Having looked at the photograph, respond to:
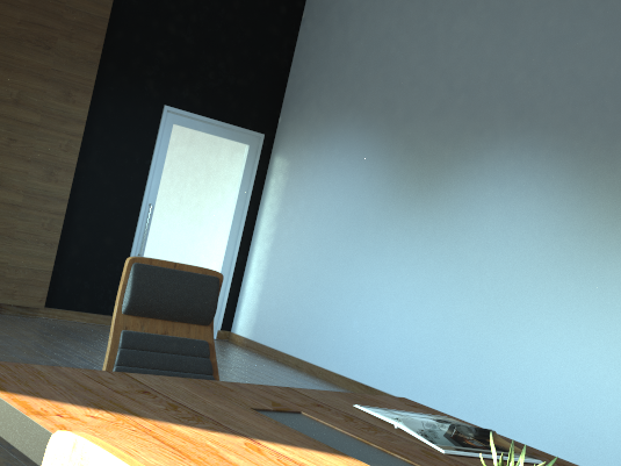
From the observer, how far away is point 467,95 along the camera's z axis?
8713 mm

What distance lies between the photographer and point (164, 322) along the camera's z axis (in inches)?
146

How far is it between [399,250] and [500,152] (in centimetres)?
131

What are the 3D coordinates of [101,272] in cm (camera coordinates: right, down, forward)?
(-195, 37, 971)

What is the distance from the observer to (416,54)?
9.29 meters

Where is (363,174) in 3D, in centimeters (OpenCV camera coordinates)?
(50, -54, 955)

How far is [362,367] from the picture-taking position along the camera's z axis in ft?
29.9

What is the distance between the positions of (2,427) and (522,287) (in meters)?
5.96

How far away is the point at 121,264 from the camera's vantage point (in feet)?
32.3

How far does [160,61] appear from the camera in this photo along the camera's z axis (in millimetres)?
9776

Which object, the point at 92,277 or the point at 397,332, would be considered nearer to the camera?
the point at 397,332

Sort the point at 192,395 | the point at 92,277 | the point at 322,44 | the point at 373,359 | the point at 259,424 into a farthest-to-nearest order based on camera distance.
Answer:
1. the point at 322,44
2. the point at 92,277
3. the point at 373,359
4. the point at 192,395
5. the point at 259,424

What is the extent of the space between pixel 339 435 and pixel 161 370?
936 millimetres

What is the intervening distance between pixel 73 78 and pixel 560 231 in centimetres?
444

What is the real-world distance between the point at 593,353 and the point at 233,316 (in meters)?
4.44

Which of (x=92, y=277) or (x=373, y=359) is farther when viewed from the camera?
(x=92, y=277)

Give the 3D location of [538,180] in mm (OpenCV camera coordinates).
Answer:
(1779, -408, 7974)

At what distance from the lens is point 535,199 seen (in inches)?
313

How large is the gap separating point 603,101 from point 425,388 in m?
2.73

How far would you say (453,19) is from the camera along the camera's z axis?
900 centimetres

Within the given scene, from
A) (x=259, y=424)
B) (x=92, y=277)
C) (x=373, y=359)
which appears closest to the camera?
(x=259, y=424)

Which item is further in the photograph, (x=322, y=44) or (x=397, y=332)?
(x=322, y=44)

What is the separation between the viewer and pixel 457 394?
823 centimetres
